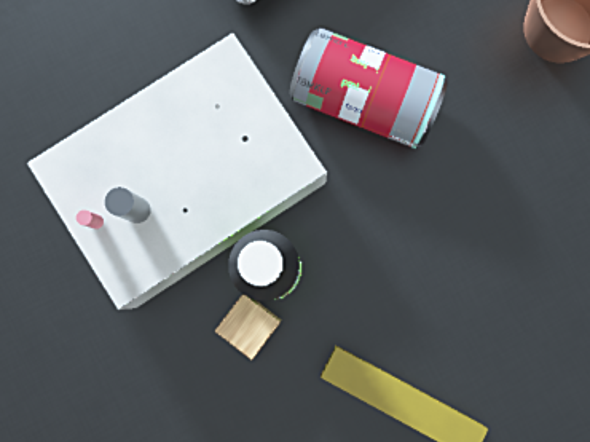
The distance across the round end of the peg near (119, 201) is 2 centimeters.
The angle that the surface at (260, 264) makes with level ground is 0°.
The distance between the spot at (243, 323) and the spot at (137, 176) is 15 centimeters.
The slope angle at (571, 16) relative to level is 0°.
